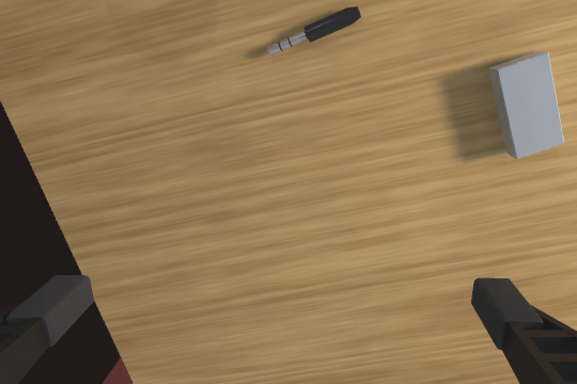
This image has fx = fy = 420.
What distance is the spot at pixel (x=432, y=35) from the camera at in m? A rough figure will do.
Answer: 0.30
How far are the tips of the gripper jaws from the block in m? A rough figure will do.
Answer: 0.26
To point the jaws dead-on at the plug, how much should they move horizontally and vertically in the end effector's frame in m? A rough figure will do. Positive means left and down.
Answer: -0.01, -0.07
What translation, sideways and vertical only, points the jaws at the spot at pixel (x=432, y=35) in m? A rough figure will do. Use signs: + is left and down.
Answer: -0.09, -0.07
